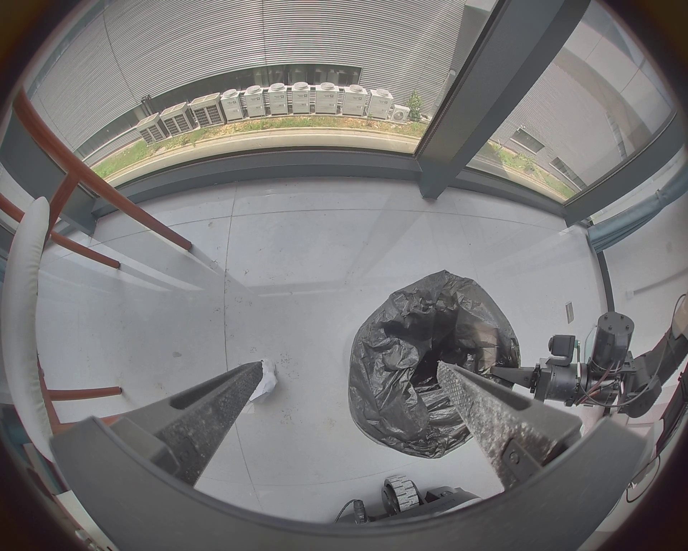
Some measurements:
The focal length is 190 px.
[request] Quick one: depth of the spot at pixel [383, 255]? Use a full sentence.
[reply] The distance between the lens and the spot at pixel [383, 255] is 53.1 cm.
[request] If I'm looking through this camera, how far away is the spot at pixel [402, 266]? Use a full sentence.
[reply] In camera coordinates, the spot at pixel [402, 266] has a depth of 53.0 cm.
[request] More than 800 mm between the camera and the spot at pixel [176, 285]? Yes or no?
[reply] no
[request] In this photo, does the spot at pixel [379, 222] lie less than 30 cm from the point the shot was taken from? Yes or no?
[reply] no
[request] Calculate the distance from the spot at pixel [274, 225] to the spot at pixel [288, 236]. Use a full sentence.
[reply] The distance from the spot at pixel [274, 225] to the spot at pixel [288, 236] is 5.7 cm.
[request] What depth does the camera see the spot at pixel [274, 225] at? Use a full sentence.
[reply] The spot at pixel [274, 225] sits 50.8 cm from the camera.
